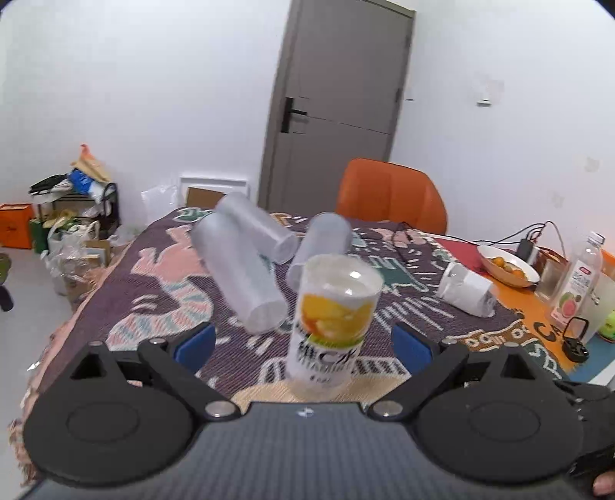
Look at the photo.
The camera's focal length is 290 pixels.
- Is the grey door at (338, 104) more distant from the camera than 3.4 m? True or false?
= false
- If I drew a straight line from the orange upholstered chair at (390, 194) to the white sleeve at (467, 290), how long would it be, in m?
= 0.690
- Point (344, 259) or the orange upholstered chair at (390, 194): which one is farther away from the camera?
= orange upholstered chair at (390, 194)
- the white sleeve at (467, 290) or the yellow lemon label at (333, 319) nearer to camera
= yellow lemon label
- please estimate depth for point (547, 207)
Report lengths in m.
= 0.742
- Does point (124, 240) lie beyond 0.64 m of the camera? True or false?
= true
- Roughly how far is point (124, 240) from the yellow lemon label at (333, 319) in the actual scene, in m?
= 1.696
